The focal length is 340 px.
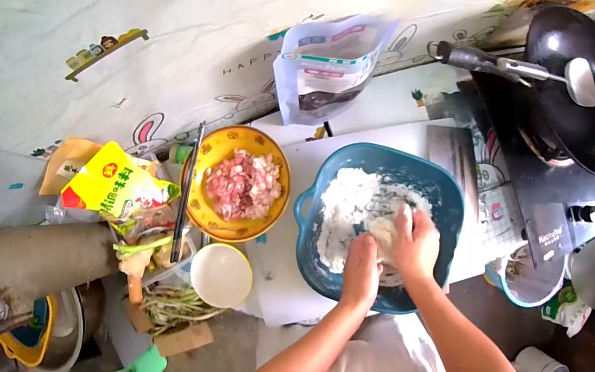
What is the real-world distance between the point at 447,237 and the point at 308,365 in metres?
0.313

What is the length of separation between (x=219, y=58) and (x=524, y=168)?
0.559 m

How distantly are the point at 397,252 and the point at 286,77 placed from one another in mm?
283

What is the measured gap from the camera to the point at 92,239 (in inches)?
19.32

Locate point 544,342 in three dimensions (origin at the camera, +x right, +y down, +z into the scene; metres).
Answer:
(1.141, 0.715, 1.122)

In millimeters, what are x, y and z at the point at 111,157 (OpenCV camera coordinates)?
(-256, -45, 407)

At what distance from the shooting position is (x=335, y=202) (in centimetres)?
58.5

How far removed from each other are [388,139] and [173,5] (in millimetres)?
445

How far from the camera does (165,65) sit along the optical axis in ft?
1.109

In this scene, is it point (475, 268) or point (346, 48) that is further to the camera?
point (475, 268)

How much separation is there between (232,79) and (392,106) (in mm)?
323

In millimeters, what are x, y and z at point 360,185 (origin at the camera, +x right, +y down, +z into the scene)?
(111, -1, 591)

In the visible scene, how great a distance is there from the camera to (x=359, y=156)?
555 millimetres

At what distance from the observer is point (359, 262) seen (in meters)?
0.441

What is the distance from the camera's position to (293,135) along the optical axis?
0.629 m

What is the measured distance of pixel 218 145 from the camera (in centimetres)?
56.5

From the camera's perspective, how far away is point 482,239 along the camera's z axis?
58.6cm

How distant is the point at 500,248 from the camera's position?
0.588 meters

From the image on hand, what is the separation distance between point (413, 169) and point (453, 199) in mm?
84
